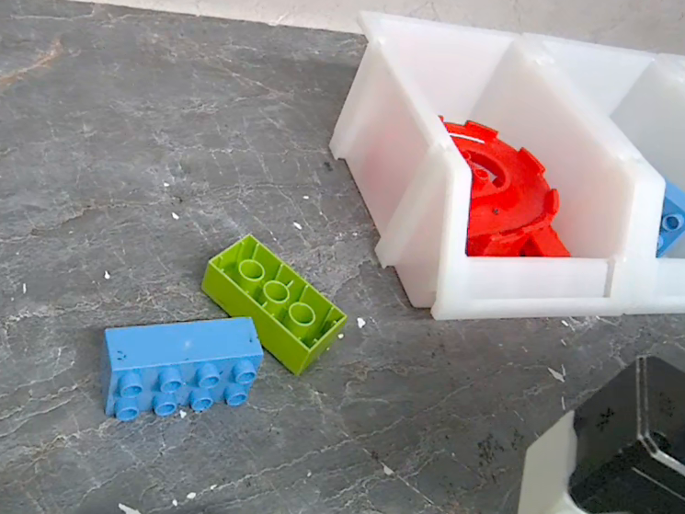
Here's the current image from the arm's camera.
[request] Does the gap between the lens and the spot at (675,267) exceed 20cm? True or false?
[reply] true
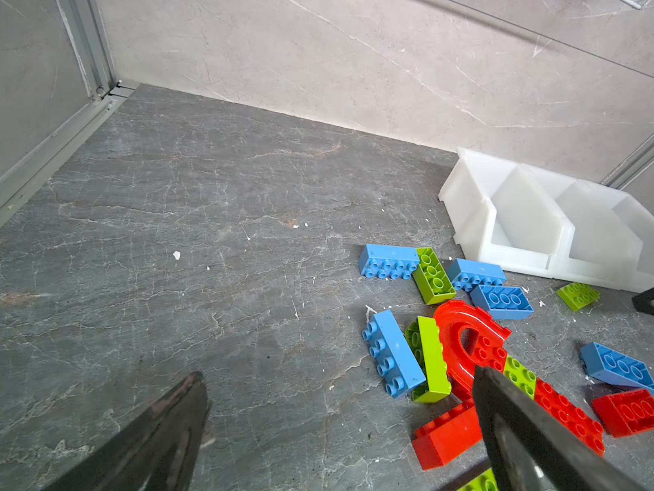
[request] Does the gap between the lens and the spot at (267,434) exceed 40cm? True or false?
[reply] false
